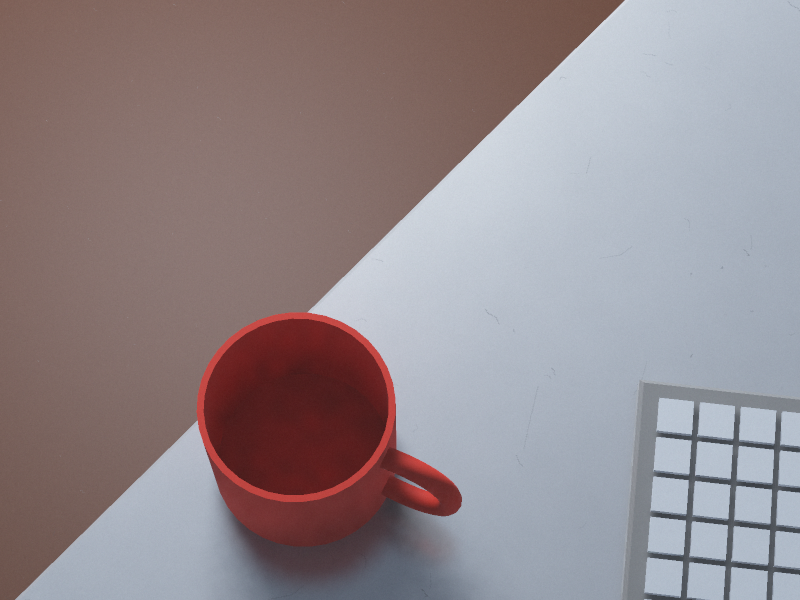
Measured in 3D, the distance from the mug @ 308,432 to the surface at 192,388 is 2.7ft.
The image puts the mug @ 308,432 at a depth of 3.0ft.
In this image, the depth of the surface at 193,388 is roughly 5.7ft.
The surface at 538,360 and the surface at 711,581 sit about 0.4ft from each other.
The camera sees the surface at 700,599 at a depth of 2.9ft.
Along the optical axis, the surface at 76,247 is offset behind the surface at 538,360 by 2.7ft.
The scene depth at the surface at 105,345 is 5.7ft.
